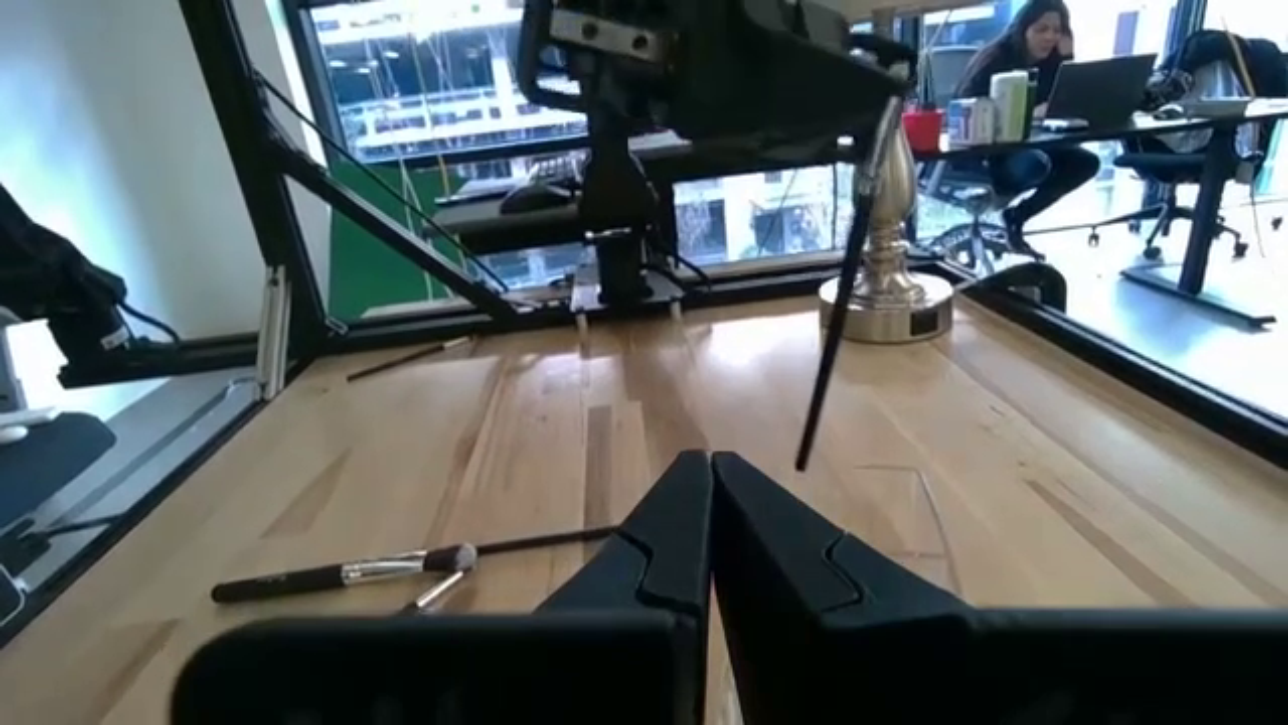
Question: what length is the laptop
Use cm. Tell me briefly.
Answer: The actual length of the laptop is close to 35 cm.

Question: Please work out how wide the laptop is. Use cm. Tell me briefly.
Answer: From the image, the width of the laptop is estimated at 24 cm.

